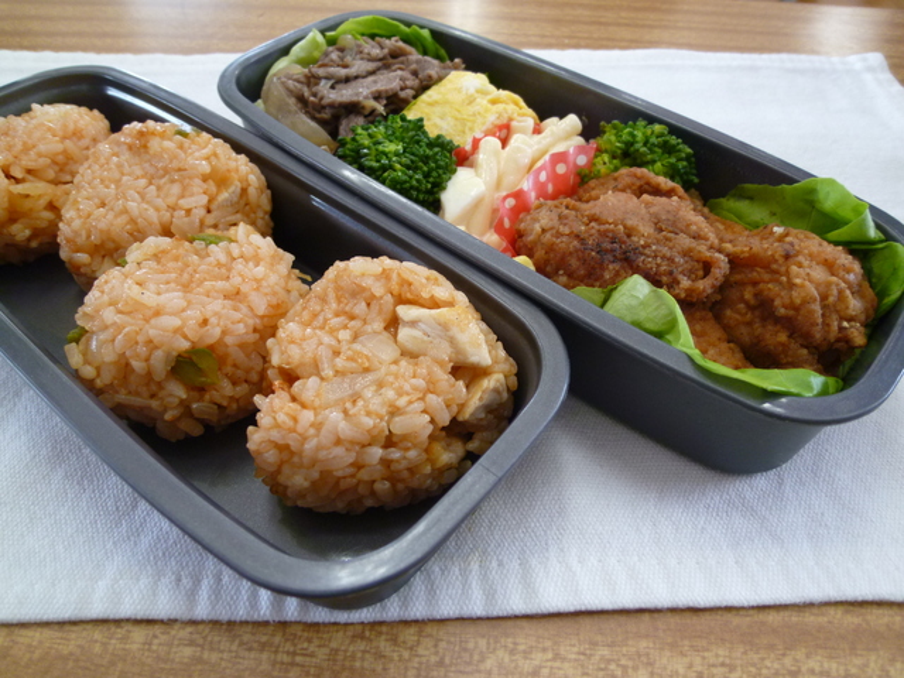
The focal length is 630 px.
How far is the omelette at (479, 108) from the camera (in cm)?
22.2
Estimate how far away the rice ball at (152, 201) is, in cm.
18.2
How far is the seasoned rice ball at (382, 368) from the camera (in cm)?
14.3
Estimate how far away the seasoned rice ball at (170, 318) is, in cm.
15.2
